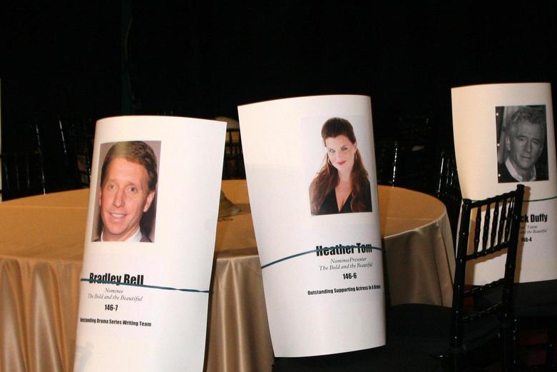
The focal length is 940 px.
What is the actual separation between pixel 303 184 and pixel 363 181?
15 cm

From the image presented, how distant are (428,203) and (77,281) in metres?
1.35

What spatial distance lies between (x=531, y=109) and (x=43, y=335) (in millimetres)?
1624

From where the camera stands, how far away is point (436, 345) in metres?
2.60

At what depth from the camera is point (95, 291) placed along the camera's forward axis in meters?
2.22

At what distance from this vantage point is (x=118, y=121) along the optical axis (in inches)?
86.6

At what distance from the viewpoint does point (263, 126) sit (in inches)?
86.5

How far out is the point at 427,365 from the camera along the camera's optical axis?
93.1 inches

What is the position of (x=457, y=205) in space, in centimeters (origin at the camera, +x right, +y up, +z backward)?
(66, -7, -343)

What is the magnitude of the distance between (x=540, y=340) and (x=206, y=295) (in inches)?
93.7

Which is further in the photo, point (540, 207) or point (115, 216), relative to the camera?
point (540, 207)

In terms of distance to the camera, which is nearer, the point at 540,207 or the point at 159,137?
the point at 159,137

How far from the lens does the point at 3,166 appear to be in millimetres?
4183

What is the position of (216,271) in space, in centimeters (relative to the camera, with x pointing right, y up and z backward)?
(-17, -23, -254)

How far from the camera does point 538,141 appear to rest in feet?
9.62

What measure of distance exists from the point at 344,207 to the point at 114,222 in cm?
53

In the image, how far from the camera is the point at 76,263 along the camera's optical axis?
260cm

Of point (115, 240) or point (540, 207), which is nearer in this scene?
point (115, 240)

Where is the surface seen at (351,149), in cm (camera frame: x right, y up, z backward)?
(17, 9, -220)

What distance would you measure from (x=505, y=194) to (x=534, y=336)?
175 centimetres

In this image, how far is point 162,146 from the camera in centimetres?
216
